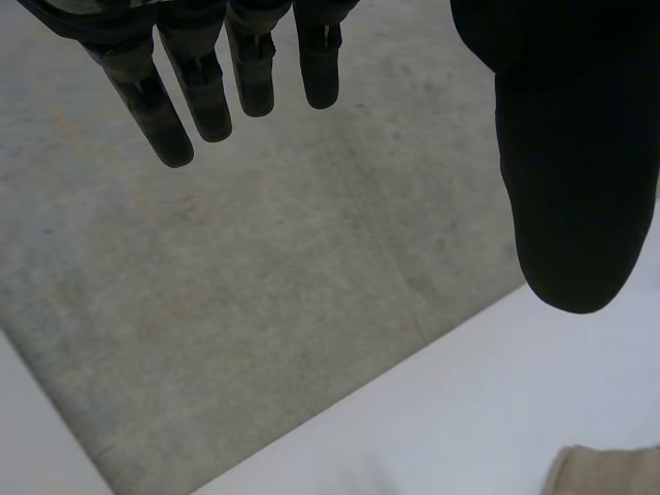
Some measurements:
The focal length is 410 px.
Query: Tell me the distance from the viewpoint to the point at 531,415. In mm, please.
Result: ~449 mm
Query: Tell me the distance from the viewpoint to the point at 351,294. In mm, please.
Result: ~694 mm
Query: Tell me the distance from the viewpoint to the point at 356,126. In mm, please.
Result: ~678 mm
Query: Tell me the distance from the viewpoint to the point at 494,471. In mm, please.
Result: ~403 mm
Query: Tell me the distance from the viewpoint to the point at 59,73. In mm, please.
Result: ~588 mm
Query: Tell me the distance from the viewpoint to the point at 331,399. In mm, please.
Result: ~697 mm
